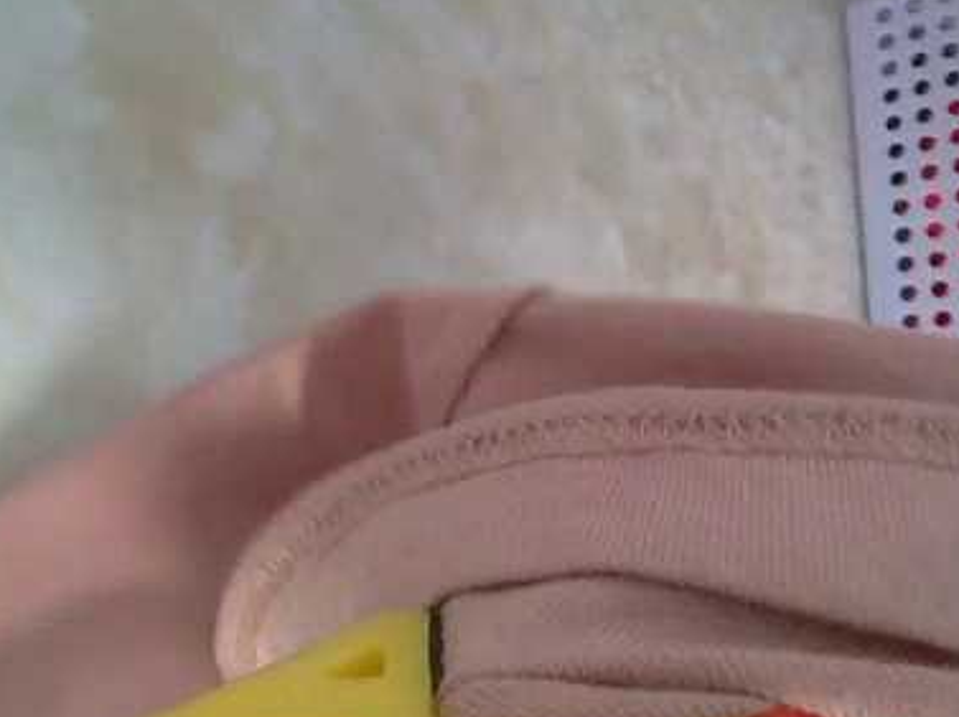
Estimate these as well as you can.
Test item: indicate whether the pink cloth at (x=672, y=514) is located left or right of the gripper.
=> Right
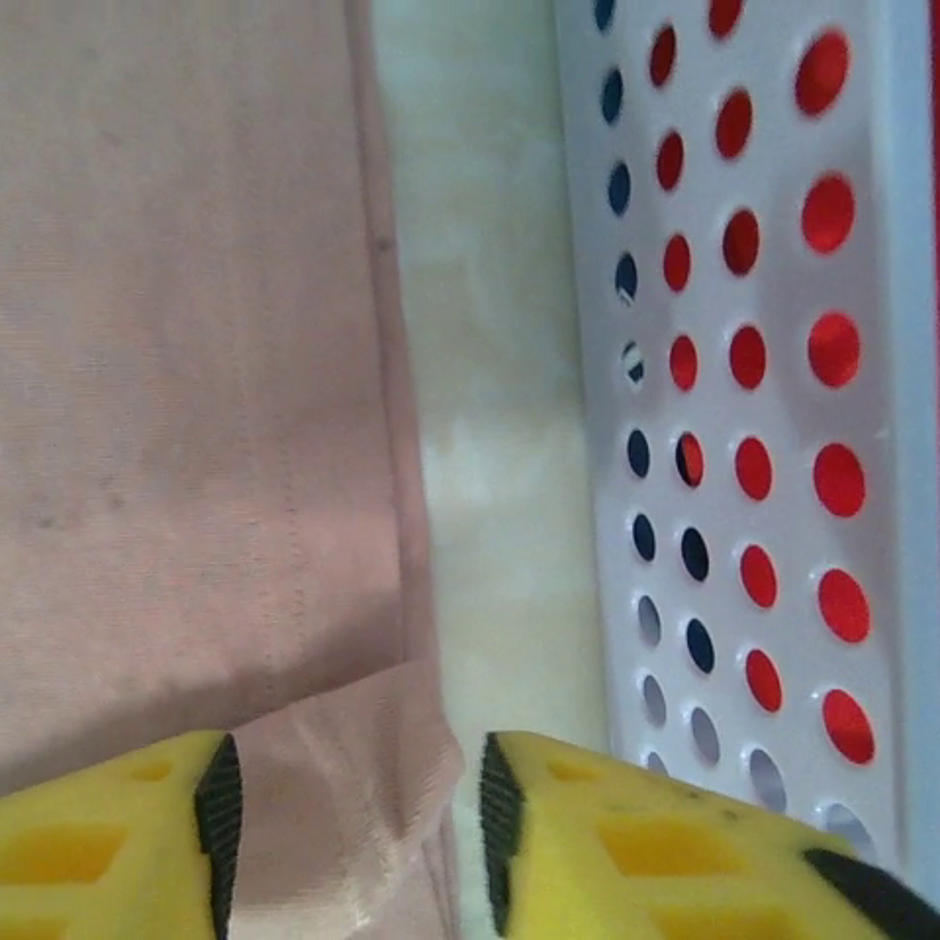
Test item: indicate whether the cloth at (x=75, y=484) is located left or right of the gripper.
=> Left
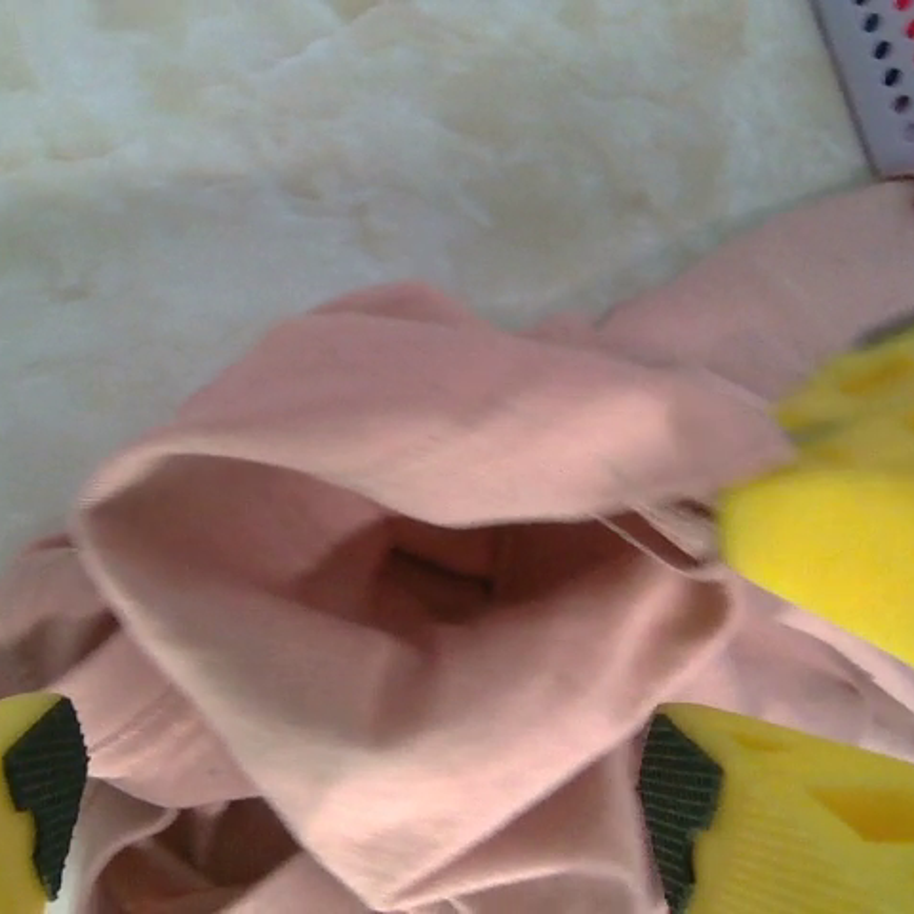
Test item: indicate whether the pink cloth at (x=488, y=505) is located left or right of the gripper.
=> Right
